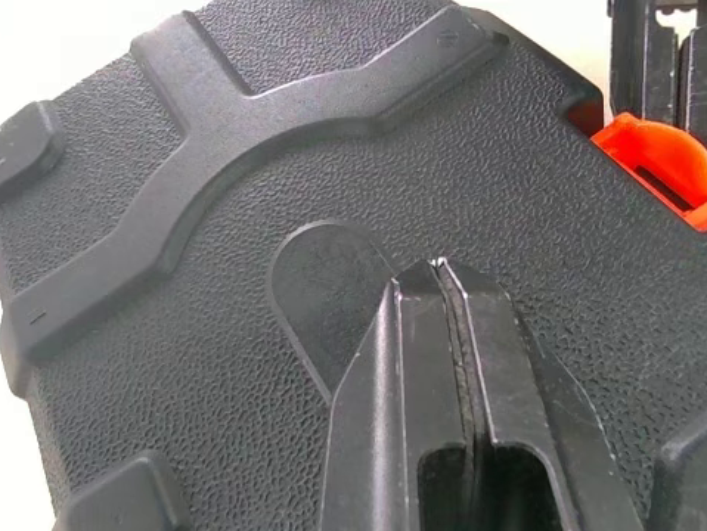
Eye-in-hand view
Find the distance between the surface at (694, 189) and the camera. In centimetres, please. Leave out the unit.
11.2
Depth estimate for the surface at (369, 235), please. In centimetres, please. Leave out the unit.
12.5
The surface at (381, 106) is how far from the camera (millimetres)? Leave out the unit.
136
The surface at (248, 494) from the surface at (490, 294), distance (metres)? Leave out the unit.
0.062
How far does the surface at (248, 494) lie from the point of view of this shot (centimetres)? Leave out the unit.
10.9
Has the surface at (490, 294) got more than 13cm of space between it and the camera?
no
